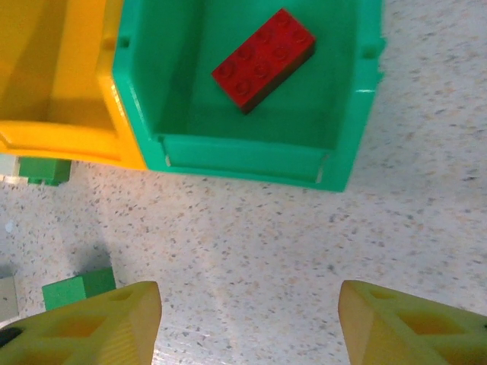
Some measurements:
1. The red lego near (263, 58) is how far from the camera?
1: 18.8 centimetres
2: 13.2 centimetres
1: 18.8 centimetres
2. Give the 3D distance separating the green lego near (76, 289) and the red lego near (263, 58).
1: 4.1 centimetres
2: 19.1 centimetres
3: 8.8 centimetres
2: 19.1 centimetres
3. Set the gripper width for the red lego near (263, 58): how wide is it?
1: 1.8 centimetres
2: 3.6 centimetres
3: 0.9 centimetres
2: 3.6 centimetres
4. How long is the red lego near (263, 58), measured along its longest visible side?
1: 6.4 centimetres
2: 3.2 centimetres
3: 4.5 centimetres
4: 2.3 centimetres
1: 6.4 centimetres
